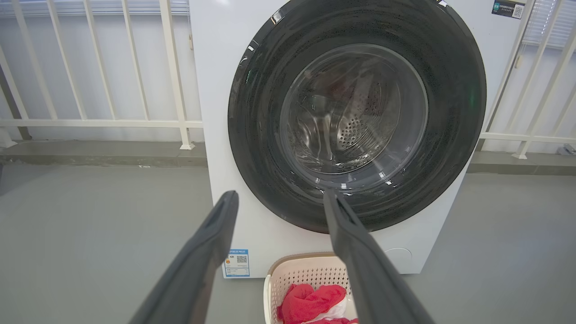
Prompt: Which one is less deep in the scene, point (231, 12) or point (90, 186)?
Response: Point (231, 12) is in front.

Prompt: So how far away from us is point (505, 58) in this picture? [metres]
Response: Somewhere near 0.387 m.

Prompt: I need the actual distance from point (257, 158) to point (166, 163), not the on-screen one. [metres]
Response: approx 0.933 m

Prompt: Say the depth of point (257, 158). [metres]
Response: 0.413 m or so.

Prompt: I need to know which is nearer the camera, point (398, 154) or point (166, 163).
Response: Point (398, 154) is nearer the lens.

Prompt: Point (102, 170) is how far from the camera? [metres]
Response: I'd estimate 1.124 m.

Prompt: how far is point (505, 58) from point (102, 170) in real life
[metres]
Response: Around 1.556 m.

